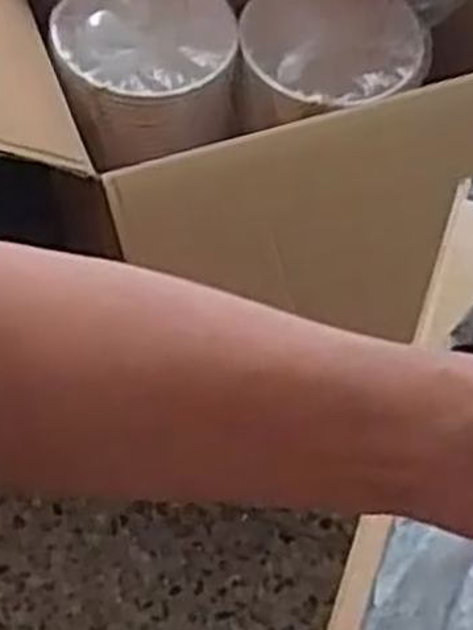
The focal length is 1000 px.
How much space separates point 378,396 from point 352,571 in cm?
18.7

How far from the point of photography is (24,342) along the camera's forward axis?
0.33 metres

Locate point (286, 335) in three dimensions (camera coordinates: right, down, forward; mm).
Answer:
(16, 7, 321)

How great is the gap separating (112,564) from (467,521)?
837mm

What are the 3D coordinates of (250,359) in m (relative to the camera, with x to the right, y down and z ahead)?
(0.005, 0.014, 0.318)

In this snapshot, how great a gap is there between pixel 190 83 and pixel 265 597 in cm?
55.6

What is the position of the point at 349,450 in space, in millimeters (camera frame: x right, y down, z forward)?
(35, 42, 311)

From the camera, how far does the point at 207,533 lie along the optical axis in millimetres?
1110

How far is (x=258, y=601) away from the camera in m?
1.07

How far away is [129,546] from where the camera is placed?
3.633 ft

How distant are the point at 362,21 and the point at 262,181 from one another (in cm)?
20.4

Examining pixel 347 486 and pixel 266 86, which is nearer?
pixel 347 486

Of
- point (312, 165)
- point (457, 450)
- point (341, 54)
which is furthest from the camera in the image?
point (341, 54)

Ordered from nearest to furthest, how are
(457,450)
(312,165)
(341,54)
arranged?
(457,450) < (312,165) < (341,54)

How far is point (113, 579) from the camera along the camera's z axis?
3.563 ft

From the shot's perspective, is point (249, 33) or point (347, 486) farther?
point (249, 33)

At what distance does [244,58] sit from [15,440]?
633 millimetres

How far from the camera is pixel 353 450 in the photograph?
1.021 ft

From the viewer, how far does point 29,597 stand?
41.82 inches

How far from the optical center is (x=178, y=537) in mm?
1107

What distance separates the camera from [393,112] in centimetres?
84.7

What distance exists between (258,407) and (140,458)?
0.05 metres
